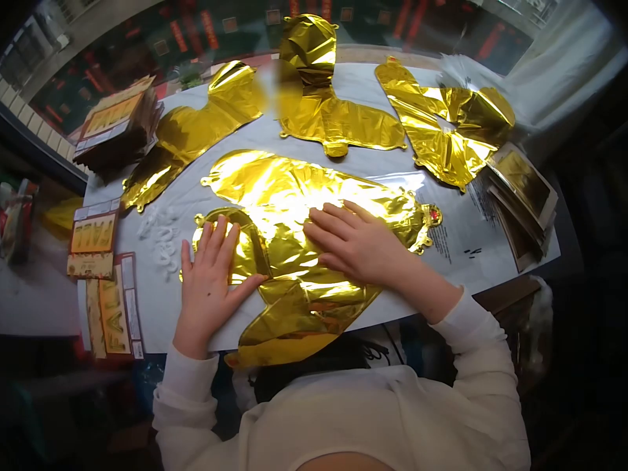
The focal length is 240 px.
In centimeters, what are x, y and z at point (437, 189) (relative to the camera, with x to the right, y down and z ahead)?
(23.4, -9.0, 41.1)

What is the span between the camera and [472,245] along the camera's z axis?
384mm

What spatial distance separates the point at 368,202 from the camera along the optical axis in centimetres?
39.5

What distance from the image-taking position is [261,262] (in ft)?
1.18

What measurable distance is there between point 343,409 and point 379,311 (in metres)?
0.16

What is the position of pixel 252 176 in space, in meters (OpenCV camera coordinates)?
(-0.107, -0.105, 0.409)

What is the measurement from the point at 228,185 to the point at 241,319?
0.23 m

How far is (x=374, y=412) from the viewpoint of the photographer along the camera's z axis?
249 millimetres

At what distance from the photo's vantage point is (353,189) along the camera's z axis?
1.319 ft

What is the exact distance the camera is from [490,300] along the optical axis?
0.52m

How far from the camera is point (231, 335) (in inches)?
13.07

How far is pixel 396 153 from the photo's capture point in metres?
0.43

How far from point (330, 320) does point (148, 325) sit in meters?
0.32

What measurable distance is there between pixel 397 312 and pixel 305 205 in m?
0.23

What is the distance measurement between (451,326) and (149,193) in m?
0.58

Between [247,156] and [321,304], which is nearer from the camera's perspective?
[321,304]

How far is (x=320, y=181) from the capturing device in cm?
40.9

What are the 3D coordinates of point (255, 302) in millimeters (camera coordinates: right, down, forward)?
(-89, 101, 349)

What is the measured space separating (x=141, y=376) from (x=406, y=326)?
973mm
